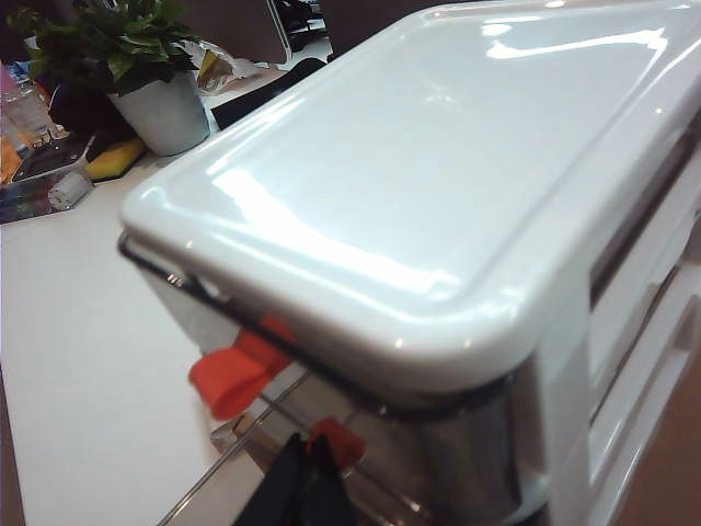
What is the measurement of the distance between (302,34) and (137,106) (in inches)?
24.48

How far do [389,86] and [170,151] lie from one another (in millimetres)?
847

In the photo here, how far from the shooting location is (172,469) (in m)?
0.380

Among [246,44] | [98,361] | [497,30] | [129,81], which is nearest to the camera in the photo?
[497,30]

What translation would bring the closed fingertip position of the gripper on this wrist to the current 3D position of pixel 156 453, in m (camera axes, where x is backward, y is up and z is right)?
(-0.302, -0.115, -0.150)

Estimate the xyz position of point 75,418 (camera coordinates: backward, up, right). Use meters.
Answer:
(-0.458, -0.143, -0.258)

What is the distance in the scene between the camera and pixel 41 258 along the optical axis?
75.0 cm

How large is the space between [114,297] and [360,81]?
20.48 inches

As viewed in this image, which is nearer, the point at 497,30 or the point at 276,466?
the point at 276,466

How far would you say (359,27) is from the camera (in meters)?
0.840

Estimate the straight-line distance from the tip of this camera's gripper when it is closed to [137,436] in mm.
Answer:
381

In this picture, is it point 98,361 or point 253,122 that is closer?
point 253,122

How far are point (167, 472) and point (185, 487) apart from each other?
24 mm

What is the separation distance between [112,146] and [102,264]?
421 mm

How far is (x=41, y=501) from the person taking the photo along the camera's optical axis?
15.49 inches

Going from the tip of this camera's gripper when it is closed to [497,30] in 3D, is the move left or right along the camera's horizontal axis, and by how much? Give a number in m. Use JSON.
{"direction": "right", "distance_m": 0.065}

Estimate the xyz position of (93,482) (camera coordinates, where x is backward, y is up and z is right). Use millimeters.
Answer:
(-393, -174, -207)

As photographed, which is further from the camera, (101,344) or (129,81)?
(129,81)

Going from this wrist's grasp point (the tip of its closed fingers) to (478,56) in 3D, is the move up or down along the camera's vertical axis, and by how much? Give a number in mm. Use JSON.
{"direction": "up", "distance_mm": 111}

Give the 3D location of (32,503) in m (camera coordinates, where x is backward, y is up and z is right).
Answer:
(-0.394, -0.192, -0.258)

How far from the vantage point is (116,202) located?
83.8 cm

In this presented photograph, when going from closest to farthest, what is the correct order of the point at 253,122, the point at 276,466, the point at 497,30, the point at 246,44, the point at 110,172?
the point at 276,466 → the point at 253,122 → the point at 497,30 → the point at 110,172 → the point at 246,44

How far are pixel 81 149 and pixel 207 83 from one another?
367mm

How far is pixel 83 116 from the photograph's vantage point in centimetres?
99.7

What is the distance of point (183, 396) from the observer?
0.439 m

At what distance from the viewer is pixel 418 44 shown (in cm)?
20.4

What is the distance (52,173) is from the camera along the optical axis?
0.928 m
